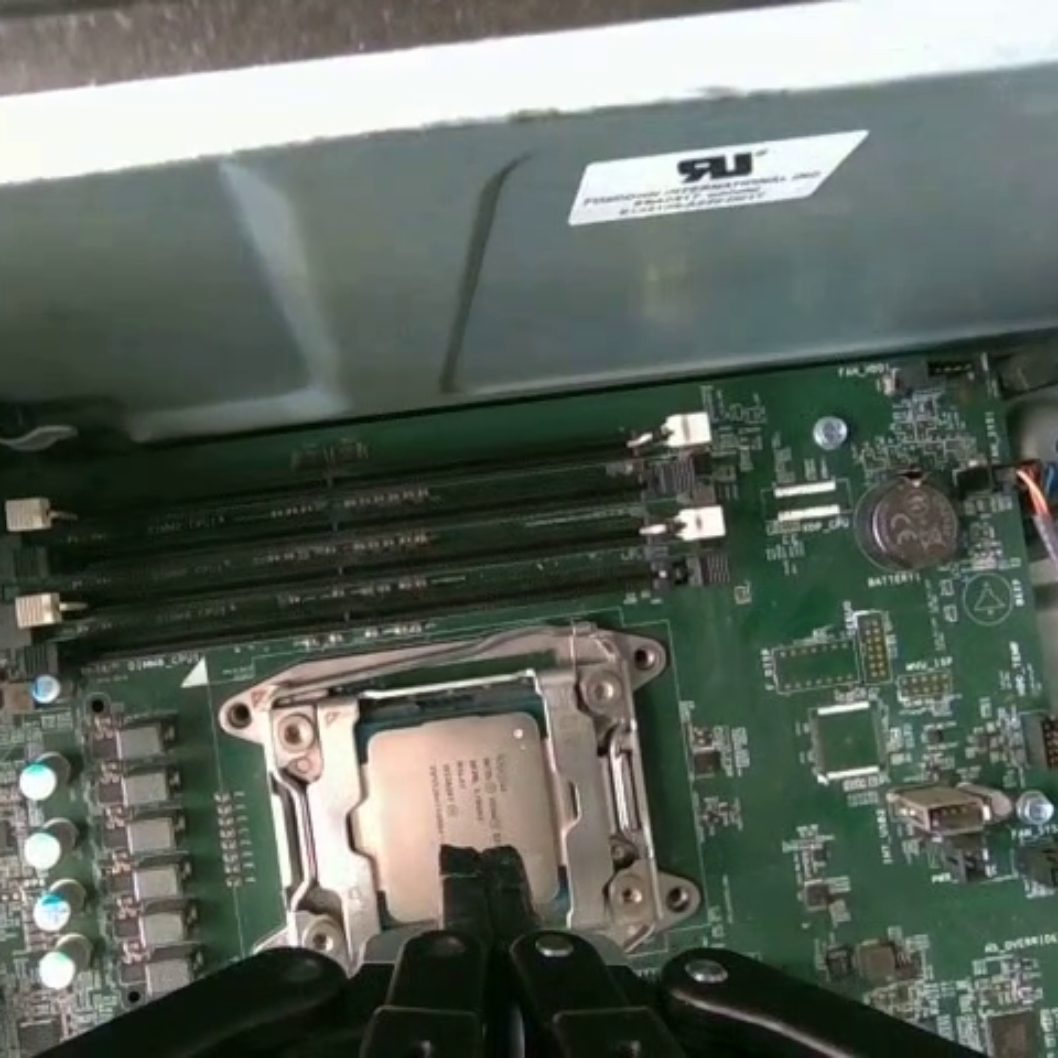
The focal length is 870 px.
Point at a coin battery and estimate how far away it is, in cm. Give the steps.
Position in the image: (900, 523)
Edge pixels: (854, 520), (959, 520)
Apparent size = 959 - 854 = 105 px
Actual size ≈ 2.4 cm
Distance from the camera = focal length × actual size / apparent size = 870 × 2.4 / 105 = 19.9 cm
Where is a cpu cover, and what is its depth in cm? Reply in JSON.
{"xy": [611, 748], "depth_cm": 19.5}
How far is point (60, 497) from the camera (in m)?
0.20
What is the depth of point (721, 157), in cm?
9.3
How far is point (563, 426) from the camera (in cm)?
20.4
